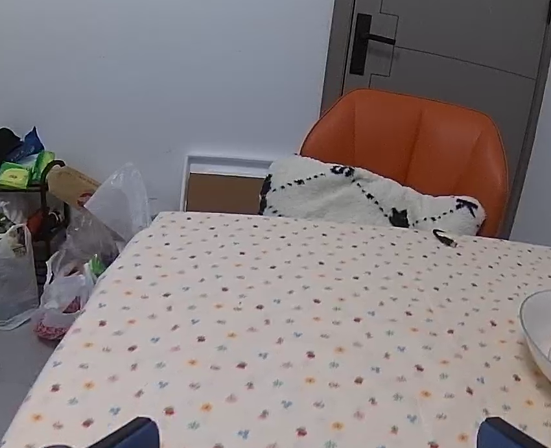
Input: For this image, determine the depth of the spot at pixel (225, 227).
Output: 62 cm
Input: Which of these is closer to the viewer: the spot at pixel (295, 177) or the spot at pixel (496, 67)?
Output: the spot at pixel (295, 177)
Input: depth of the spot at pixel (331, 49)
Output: 172 cm
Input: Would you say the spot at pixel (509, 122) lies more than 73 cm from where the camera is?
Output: yes
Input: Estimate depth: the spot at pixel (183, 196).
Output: 185 cm
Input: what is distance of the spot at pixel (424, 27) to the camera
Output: 168 cm
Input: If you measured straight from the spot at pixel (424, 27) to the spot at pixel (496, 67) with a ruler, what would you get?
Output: 33 cm
